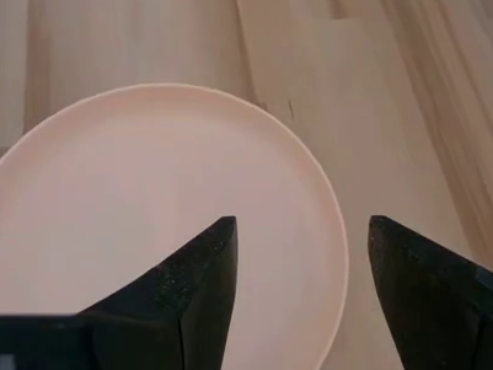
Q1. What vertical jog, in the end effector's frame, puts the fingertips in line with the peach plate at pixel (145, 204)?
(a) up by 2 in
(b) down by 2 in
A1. (b) down by 2 in

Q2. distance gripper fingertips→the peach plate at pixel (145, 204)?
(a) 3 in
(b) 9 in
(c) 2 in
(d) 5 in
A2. (d) 5 in

